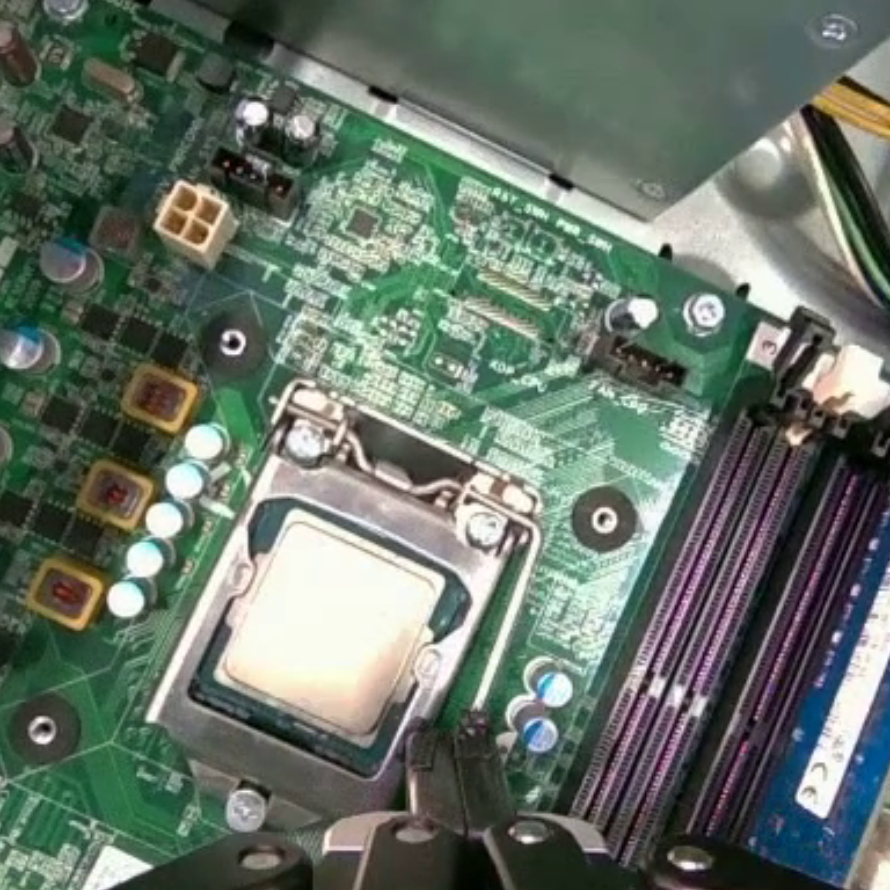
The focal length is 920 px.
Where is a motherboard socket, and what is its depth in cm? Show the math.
Position in the image: (193, 661)
Opposite edges: (211, 571), (456, 676)
Apparent size = √((456 − 211)² + (676 − 571)²) = 267 px
Actual size ≈ 4.6 cm
Distance from the camera = focal length × actual size ÷ apparent size = 920 × 4.6 ÷ 267 = 15.9 cm
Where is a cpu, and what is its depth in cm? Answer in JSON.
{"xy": [332, 622], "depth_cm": 15.8}
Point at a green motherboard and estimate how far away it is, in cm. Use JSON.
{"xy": [420, 288], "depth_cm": 17.1}
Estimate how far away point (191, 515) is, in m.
0.160
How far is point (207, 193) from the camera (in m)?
0.165
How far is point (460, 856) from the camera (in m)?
0.105
